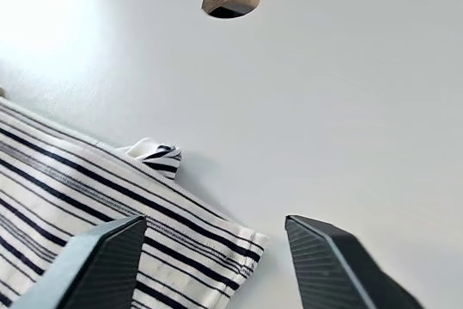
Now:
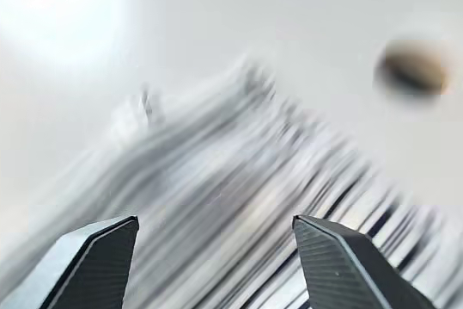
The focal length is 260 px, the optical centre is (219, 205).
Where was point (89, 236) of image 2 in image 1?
on the gripper
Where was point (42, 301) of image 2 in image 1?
on the gripper
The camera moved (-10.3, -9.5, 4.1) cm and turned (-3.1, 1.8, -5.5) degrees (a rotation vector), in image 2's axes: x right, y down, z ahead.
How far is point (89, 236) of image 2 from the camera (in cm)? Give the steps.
Same point in image 1: it moves with the camera, so can't triangulate
Depth by eye ~ 7.3 cm
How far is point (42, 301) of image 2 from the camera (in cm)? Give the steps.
Same point in image 1: it moves with the camera, so can't triangulate
Depth by eye ~ 5.4 cm
